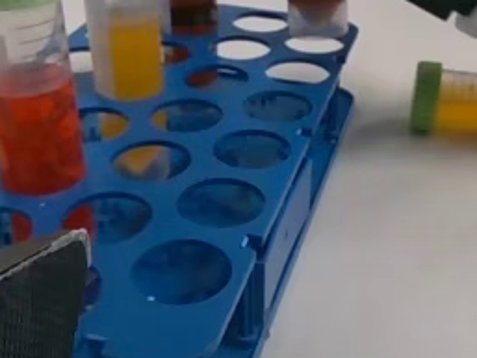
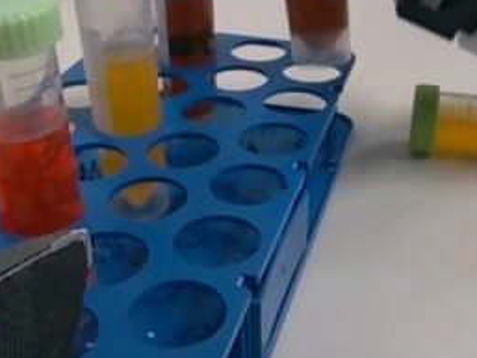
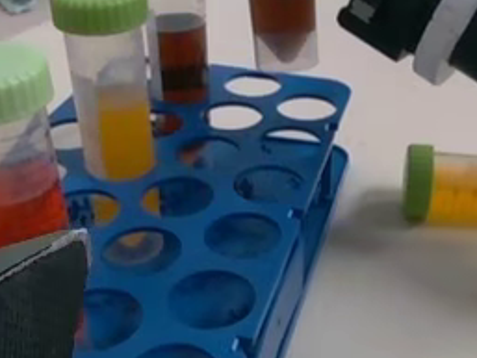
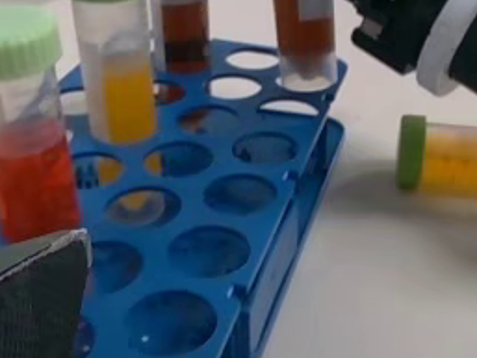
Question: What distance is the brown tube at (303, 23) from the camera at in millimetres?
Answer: approx. 326 mm

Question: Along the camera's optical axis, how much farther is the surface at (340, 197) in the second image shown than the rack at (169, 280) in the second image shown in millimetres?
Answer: approx. 117 mm

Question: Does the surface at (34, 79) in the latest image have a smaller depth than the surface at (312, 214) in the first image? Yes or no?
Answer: yes

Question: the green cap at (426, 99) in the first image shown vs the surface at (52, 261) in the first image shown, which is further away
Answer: the green cap at (426, 99) in the first image shown

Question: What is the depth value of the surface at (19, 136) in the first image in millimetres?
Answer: approx. 226 mm

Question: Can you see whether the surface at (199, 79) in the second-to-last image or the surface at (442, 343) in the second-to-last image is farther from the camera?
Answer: the surface at (199, 79) in the second-to-last image

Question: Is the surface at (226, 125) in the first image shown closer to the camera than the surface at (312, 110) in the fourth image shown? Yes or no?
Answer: yes

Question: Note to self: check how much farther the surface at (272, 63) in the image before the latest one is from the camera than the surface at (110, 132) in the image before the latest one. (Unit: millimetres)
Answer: approx. 63 mm

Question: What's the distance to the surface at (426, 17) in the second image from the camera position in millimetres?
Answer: approx. 300 mm

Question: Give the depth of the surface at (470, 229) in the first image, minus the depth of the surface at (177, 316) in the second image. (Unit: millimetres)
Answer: 76 mm

